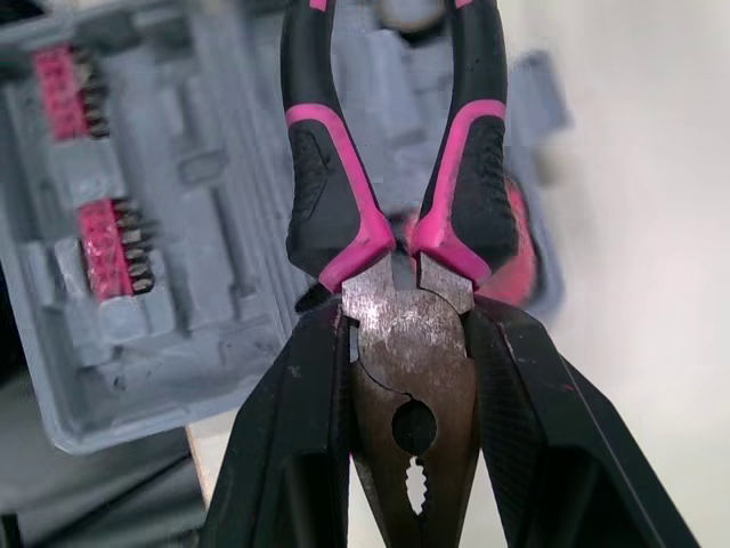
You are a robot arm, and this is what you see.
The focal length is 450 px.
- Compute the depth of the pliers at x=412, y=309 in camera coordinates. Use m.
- About 0.088m from the camera.
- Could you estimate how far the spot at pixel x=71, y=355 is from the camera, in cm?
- The camera is 20.9cm from the spot at pixel x=71, y=355.
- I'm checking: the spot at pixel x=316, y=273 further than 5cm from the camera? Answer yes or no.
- yes
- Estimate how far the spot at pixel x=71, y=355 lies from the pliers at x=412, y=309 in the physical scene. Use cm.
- Straight line: 19.3cm.
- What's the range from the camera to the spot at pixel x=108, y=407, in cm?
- The depth is 20.9cm.
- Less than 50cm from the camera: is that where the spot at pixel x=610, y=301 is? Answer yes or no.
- yes
